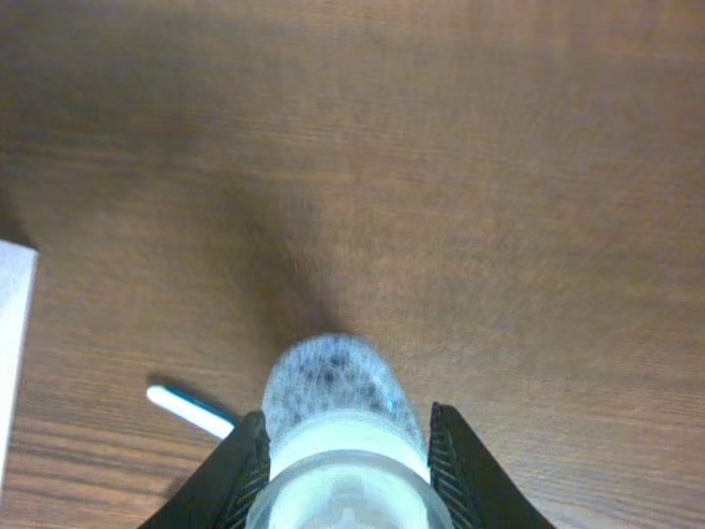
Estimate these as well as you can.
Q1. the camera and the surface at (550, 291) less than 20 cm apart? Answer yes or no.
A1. No.

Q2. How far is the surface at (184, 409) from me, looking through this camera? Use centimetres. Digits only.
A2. 24.3

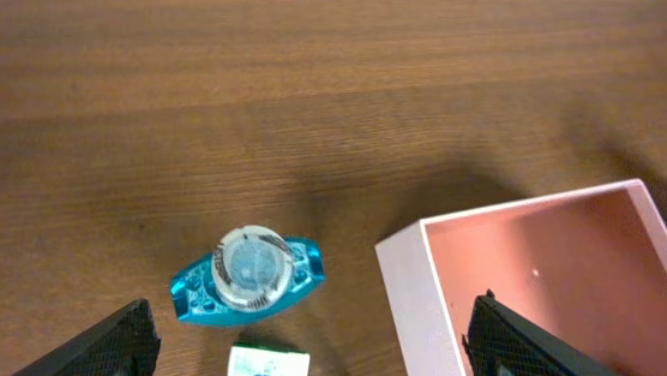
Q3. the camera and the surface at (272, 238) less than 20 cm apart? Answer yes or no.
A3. Yes.

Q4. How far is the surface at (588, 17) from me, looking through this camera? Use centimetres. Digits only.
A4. 50.7

